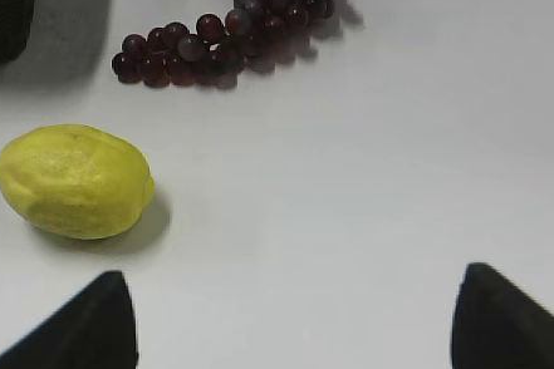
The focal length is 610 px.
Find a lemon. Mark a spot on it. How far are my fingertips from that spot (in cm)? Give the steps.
Where the fingertips would meet: at (299, 319), depth: about 12.1 cm
Lemon: at (81, 182), depth: about 32.7 cm
Forward = object depth - fingertip depth = 32.7 - 12.1 = 20.6 cm
Right of the fingertips: about -11.7 cm
Down from the fingertips: about -3.0 cm
Total distance = sqrt(forward^2 + right^2 + down^2) = sqrt(20.6^2 + (-11.7)^2 + (-3.0)^2) = 23.9 cm
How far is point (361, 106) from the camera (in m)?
0.450
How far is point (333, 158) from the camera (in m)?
0.421
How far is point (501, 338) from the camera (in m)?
0.098
